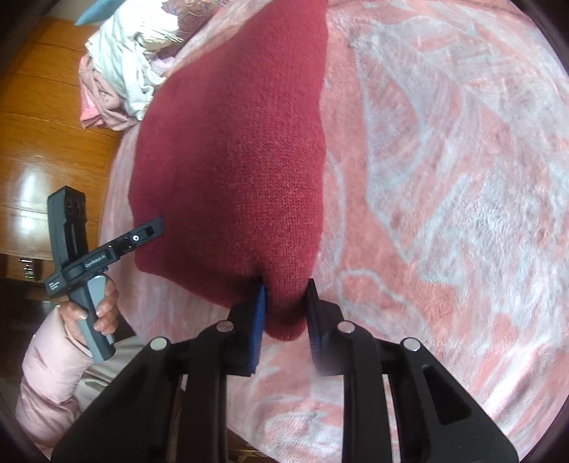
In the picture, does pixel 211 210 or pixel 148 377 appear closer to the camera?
pixel 148 377

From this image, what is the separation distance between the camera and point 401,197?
10.0 cm

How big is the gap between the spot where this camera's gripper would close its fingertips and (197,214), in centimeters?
7.5

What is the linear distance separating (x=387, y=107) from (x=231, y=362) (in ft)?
0.501

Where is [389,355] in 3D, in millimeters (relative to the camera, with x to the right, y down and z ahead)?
(39, 46, 66)

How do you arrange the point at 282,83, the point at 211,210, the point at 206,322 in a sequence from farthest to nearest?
the point at 206,322, the point at 211,210, the point at 282,83

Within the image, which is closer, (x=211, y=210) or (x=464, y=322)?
(x=464, y=322)

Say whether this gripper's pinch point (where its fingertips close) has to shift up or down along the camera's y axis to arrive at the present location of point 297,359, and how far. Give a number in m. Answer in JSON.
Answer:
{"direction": "down", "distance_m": 0.046}

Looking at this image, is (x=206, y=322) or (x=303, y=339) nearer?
(x=303, y=339)

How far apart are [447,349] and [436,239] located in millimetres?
57

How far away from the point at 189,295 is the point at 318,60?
0.238 meters

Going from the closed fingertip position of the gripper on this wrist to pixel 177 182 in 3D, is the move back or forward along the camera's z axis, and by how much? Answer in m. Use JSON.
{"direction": "forward", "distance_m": 0.024}

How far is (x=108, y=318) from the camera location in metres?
0.177

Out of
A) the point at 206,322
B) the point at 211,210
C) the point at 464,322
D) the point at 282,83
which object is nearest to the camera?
the point at 464,322

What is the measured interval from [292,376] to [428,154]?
0.160 m

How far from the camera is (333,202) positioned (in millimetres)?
122

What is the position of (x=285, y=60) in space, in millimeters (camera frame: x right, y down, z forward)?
(0, -96, 93)

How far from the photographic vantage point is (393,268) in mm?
99

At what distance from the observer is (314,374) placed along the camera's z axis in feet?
0.388

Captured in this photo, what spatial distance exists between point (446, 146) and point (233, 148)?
0.115 meters

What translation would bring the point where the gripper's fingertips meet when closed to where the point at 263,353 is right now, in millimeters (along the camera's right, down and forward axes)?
(-18, 52, 14)

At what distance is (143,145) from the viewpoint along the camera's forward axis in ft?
0.613

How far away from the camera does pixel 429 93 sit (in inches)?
3.55

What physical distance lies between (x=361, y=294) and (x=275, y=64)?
13.4 centimetres

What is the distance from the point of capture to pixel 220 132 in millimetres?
114

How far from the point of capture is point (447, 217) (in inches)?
3.35

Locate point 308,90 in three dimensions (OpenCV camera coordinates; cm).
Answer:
(1.2, -7.8, 10.0)
